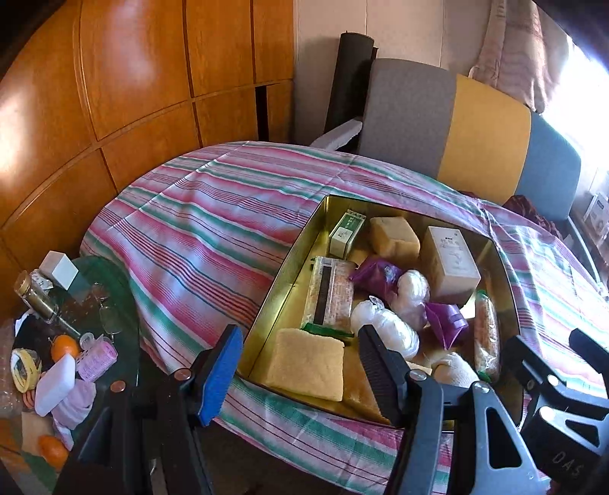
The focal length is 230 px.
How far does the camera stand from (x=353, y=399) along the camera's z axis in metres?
0.17

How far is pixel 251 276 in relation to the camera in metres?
0.30

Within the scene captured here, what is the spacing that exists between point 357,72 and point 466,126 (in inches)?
21.27

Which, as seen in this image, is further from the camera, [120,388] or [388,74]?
[388,74]

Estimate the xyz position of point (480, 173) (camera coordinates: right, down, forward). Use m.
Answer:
(0.757, -0.385, 0.707)

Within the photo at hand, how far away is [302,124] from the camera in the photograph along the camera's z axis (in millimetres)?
1254

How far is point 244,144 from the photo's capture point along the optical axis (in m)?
0.63

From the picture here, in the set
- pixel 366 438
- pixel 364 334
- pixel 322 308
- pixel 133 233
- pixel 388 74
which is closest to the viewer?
pixel 364 334

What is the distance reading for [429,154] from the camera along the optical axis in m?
0.79

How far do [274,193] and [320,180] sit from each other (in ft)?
0.34

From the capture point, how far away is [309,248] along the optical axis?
1.023ft

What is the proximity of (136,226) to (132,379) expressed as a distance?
302 millimetres

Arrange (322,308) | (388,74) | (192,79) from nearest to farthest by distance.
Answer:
(322,308) < (192,79) < (388,74)

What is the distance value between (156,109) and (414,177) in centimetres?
78.1

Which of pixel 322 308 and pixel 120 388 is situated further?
pixel 322 308

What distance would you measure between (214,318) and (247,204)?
0.758 feet

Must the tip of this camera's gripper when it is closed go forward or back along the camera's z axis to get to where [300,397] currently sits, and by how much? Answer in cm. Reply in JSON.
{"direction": "forward", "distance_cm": 4.5}

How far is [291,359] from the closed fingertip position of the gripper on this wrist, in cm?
7.1

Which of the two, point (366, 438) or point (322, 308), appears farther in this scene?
point (322, 308)

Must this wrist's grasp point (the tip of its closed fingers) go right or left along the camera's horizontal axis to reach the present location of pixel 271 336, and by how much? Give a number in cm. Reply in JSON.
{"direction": "left", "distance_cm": 3.0}

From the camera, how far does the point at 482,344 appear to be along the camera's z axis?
0.580 feet

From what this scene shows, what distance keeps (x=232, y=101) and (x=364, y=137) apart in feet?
1.97

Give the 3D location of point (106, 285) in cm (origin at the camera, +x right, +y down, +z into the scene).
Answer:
(-30.9, 3.1, 27.9)

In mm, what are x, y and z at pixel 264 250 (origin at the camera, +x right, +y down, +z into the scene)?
(-49, -22, 328)

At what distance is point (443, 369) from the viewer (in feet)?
0.54

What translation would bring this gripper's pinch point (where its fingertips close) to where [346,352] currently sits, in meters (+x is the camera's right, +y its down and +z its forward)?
(0.046, 0.049, 0.082)

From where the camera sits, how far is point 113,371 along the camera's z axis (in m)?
0.20
